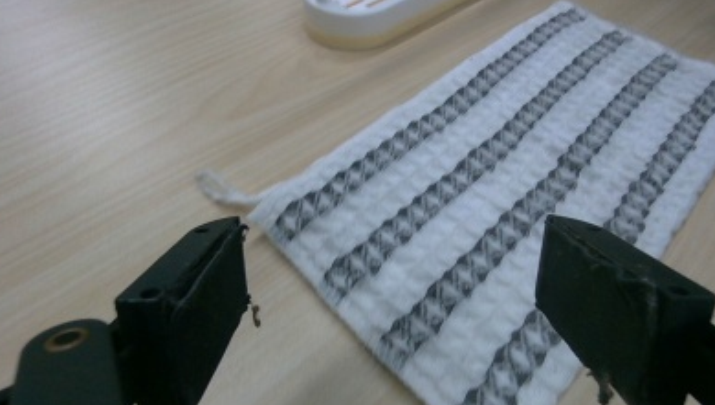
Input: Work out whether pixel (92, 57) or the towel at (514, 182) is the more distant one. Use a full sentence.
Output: Between pixel (92, 57) and the towel at (514, 182), the greater distance from the camera belongs to pixel (92, 57).
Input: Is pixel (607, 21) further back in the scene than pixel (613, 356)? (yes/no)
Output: Yes
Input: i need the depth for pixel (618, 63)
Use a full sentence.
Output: The image puts pixel (618, 63) at a depth of 25.3 cm.
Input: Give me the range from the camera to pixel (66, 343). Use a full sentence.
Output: The distance between the camera and pixel (66, 343) comes out to 6.2 cm.
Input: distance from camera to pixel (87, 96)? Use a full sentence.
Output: The distance from the camera to pixel (87, 96) is 22.9 cm.
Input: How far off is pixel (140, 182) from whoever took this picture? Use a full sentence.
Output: In camera coordinates, pixel (140, 182) has a depth of 19.2 cm.
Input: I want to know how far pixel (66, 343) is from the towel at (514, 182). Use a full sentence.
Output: The distance separating pixel (66, 343) and the towel at (514, 182) is roughly 18.4 cm.
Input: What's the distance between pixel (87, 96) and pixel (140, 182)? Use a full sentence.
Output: Pixel (140, 182) lies at a distance from pixel (87, 96) of about 8.1 cm.
